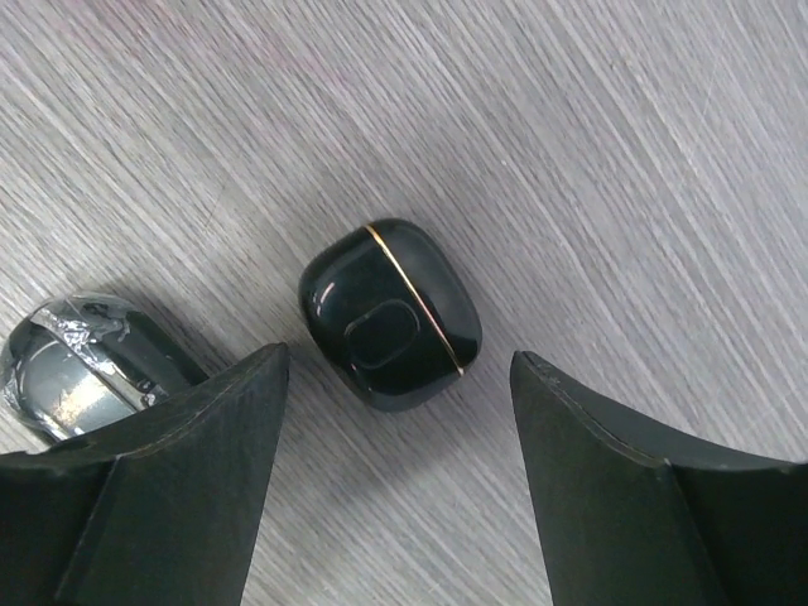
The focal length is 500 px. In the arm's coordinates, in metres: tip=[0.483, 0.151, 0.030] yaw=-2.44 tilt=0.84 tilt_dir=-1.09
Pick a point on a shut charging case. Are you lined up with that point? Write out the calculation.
Shut charging case: pixel (389, 313)
Spot straight below the gripper: (396, 362)
Offset right in the image ≈ -0.006 m
Offset up in the image ≈ 0.016 m
Image right, in the arm's axes = (cos(yaw), sin(yaw)) = (cos(-2.44), sin(-2.44)) = (-0.764, -0.645)
Image up, in the arm's axes = (-sin(yaw), cos(yaw)) = (0.645, -0.764)
Move = offset right × image right + offset up × image up = -0.006 × (-0.764, -0.645) + 0.016 × (0.645, -0.764) = (0.015, -0.008) m
Target = tip + move = (0.483, 0.151) + (0.015, -0.008) = (0.498, 0.143) m
Length of the move = √(0.015² + (-0.008)²) = 0.017 m
Lined up (within 0.02 m)? 0.017 < 0.02, so yes
